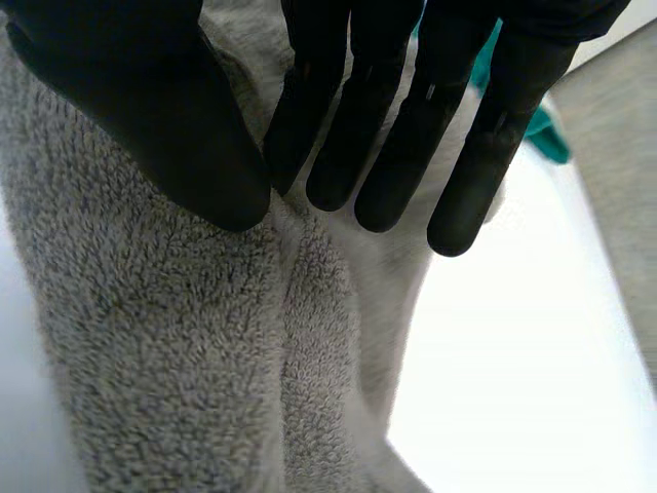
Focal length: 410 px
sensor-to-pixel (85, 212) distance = 10.4 centimetres.
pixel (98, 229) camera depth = 10.4 centimetres.
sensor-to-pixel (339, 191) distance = 13.6 centimetres.
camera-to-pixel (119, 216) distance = 10.7 centimetres.
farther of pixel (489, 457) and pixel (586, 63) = Pixel (586, 63).
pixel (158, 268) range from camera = 10.9 centimetres.
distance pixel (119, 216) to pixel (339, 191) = 6.7 centimetres.
